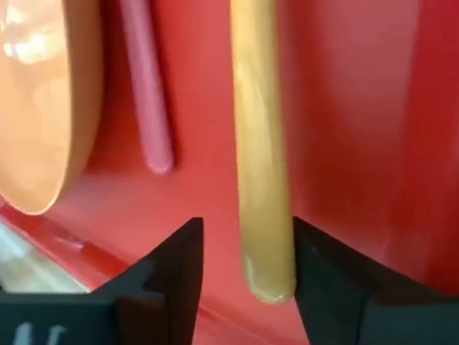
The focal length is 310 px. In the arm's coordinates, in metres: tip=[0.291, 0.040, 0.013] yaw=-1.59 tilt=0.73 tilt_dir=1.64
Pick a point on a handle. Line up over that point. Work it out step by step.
Handle: at (266, 227)
Spot straight below the gripper: (269, 209)
Error right in the picture ≈ 0.017 m
Error up in the picture ≈ 0.014 m (as if seen from straight overhead; perspective puts the point's pixel below the landing spot)
Picture right, in the arm's axes = (cos(yaw), sin(yaw)) = (cos(-1.59), sin(-1.59)) = (-0.019, -1.000)
Picture up, in the arm's axes = (-sin(yaw), cos(yaw)) = (1.000, -0.019)
Move = error right * picture right + error up * picture up = 0.017 * (-0.019, -1.000) + 0.014 * (1.000, -0.019) = (0.014, -0.017) m
New position = tip + move = (0.291, 0.040) + (0.014, -0.017) = (0.305, 0.023) m
Distance to move = sqrt(0.014^2 + (-0.017)^2) = 0.022 m
Lined up already (within 0.02 m)? 0.022 >= 0.02, so no
